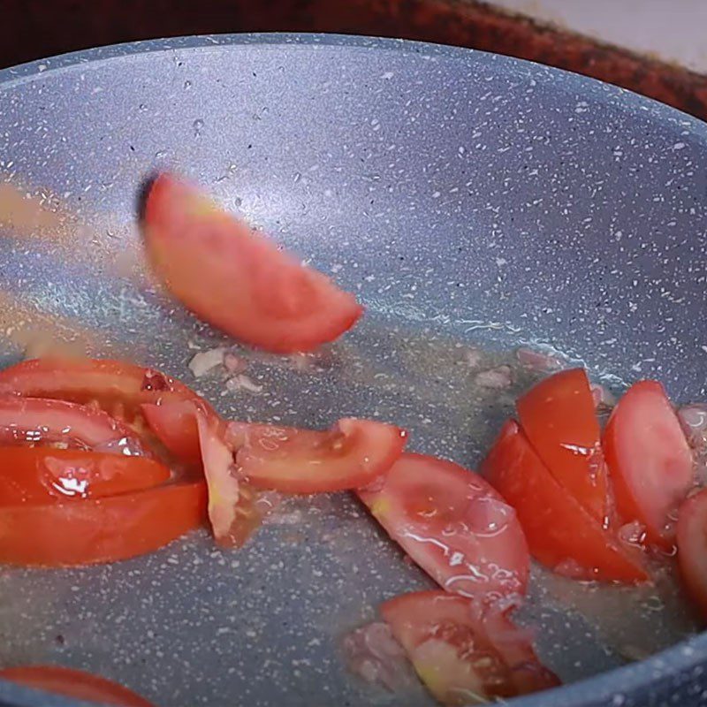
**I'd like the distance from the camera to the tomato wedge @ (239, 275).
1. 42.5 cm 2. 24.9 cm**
1

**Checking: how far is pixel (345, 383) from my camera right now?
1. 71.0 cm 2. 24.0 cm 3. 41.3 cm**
3

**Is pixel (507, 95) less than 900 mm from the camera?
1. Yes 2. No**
1

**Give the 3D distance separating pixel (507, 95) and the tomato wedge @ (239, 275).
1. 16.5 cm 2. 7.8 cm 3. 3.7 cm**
2

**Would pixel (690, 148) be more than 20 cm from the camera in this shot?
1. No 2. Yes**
2

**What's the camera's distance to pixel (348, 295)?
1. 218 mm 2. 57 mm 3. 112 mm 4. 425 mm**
4

